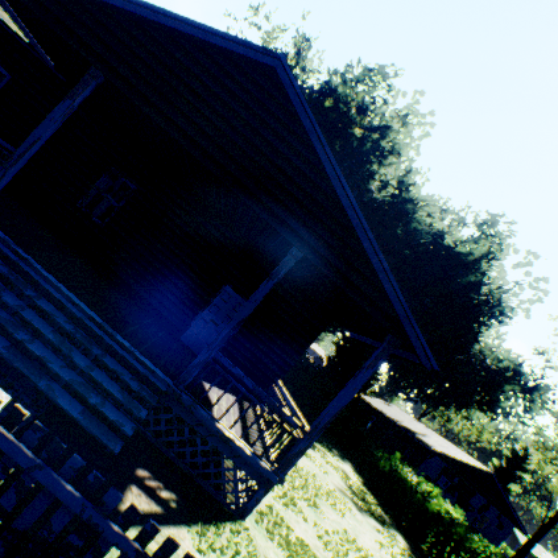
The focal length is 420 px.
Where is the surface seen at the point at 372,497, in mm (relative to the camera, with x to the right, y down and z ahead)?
(4626, 11050, 21774)

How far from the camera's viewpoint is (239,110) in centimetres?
788

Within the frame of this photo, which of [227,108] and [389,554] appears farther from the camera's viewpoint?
[389,554]

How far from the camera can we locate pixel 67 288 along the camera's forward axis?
795 cm

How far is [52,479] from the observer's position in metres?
3.04

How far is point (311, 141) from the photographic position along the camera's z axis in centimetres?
753

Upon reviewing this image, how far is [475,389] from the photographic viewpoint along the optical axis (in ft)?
142

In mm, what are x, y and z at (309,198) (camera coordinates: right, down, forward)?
(536, -1516, 8037)

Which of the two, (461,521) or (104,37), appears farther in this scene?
(461,521)

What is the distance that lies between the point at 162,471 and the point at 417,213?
1520 inches

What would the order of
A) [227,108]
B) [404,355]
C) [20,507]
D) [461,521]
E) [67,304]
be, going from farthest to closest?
[461,521] > [404,355] > [227,108] > [67,304] > [20,507]

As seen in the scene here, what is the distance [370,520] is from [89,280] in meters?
14.5

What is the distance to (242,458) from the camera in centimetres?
787

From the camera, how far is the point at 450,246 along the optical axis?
43.3 metres

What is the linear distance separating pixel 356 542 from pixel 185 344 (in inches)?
303

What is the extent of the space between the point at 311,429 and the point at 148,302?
6687mm

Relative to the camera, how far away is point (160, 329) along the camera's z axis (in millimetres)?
11572

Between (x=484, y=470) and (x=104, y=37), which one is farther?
(x=484, y=470)

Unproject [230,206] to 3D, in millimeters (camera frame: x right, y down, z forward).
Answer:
(-1123, -1623, 9370)

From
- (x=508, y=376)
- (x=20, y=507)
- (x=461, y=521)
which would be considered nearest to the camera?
(x=20, y=507)

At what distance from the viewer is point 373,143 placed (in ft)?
149

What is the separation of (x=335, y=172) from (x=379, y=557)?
12.2 metres

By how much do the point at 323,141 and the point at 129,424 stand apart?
576cm
